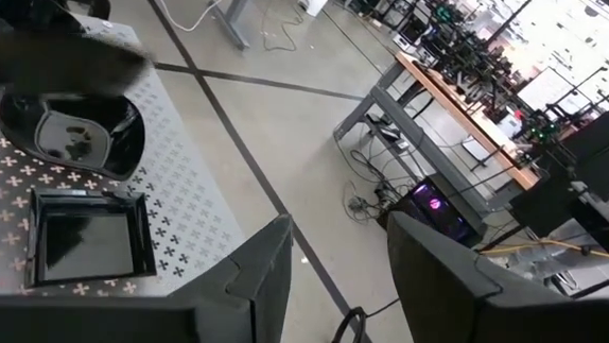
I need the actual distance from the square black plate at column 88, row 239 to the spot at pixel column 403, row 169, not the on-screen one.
2.64 metres

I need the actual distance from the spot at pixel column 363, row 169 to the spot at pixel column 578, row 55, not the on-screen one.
3.10 metres

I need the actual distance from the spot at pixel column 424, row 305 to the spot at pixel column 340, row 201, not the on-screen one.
2.22 metres

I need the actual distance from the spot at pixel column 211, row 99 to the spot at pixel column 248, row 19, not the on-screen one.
1.66 metres

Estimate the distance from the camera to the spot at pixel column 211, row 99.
It's 2.21 metres away.

